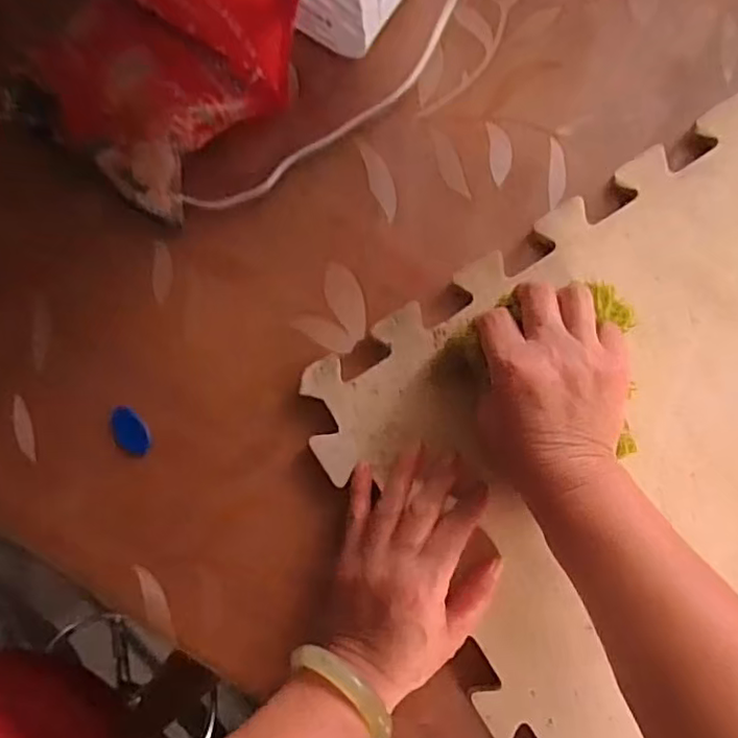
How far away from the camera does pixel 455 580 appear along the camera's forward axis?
0.38 metres

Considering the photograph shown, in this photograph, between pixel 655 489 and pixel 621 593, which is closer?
pixel 621 593

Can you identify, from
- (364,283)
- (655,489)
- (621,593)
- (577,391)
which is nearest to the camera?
(621,593)

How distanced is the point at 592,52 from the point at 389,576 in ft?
1.23

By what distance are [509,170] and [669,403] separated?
0.19 metres

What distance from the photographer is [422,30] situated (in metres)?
0.46

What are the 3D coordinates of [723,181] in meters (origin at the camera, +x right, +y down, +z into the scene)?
(0.232, -0.119, 0.426)

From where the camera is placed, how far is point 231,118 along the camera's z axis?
0.45 meters

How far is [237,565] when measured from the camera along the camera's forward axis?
0.41 metres

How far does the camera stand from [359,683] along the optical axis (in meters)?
0.34

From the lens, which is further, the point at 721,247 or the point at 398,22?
the point at 398,22

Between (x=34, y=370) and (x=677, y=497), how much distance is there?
1.392 feet

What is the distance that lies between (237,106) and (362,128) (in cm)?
8.2

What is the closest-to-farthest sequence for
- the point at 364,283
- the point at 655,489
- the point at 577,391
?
the point at 577,391, the point at 655,489, the point at 364,283

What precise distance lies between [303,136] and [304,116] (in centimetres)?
1.3

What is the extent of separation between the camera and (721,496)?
0.39 m

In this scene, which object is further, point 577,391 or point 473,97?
point 473,97

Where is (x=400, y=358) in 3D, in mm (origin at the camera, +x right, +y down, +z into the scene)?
(21, -4, 418)

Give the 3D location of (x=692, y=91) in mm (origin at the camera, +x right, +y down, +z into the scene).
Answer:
(220, -184, 453)

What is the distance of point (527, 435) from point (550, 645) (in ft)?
0.47

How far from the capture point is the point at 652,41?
462 millimetres

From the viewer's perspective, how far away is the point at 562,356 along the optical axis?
34.4 centimetres

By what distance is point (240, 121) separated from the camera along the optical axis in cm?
45.4
